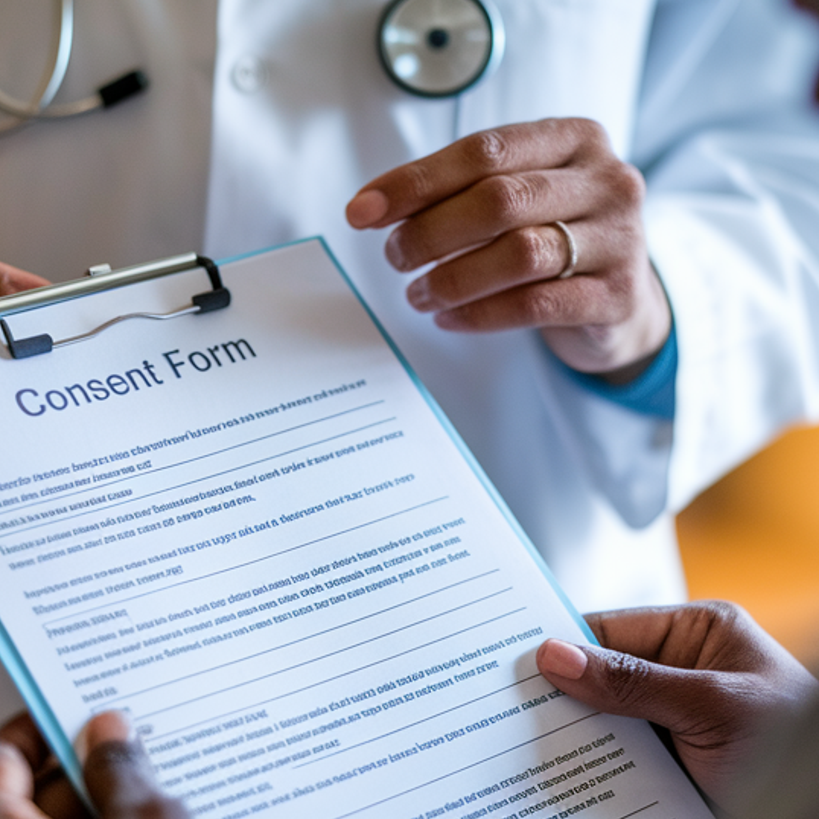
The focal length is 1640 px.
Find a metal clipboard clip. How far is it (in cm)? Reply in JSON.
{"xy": [102, 285], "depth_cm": 59.1}
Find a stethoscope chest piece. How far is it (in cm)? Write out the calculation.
Location: (437, 40)
Opposite edges: (378, 41), (503, 35)
Size in the image = √((503 − 378)² + (41 − 35)²) = 125 px
Actual size ≈ 5.1 cm
Depth = focal length × actual size ÷ size in the image = 1640 × 5.1 ÷ 125 = 66.9 cm
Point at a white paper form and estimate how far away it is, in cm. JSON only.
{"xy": [314, 655], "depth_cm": 55.2}
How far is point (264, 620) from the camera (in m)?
0.551
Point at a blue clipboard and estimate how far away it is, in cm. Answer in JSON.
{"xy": [57, 737], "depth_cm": 50.9}
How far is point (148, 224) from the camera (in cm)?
67.9
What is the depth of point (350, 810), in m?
0.529
